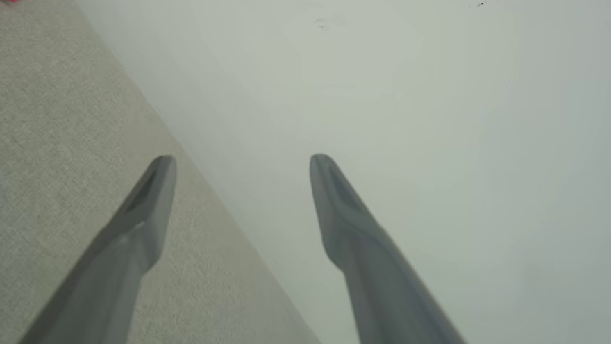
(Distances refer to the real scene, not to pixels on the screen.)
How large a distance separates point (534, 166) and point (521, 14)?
1.048 ft

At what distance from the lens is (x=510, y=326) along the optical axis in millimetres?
1022

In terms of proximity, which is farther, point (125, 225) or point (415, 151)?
point (415, 151)

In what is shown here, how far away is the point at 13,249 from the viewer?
0.167 meters

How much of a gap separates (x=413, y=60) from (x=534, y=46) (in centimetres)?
21.8

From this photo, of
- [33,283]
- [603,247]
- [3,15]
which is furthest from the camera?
[603,247]

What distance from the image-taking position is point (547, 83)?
0.670m

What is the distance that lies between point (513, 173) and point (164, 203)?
32.26 inches

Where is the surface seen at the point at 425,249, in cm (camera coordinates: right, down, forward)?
(27.3, 17.7, 84.3)

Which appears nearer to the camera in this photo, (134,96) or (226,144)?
(134,96)

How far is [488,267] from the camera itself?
89.4 cm

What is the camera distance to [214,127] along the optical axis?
0.628 metres

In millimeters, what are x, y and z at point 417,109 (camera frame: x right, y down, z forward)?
(207, -118, 662)

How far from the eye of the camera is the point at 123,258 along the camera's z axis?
0.067 metres

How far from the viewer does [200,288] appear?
32.4 cm

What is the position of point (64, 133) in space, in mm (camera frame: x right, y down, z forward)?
(-183, -28, 233)

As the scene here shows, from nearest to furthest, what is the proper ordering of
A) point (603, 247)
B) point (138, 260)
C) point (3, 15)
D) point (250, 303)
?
point (138, 260)
point (3, 15)
point (250, 303)
point (603, 247)

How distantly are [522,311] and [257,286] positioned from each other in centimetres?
85.5

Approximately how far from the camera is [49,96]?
233mm

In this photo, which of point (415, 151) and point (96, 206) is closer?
point (96, 206)

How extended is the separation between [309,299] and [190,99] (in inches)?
22.89

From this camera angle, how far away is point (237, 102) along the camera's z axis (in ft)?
2.000

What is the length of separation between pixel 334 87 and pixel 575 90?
1.514 ft
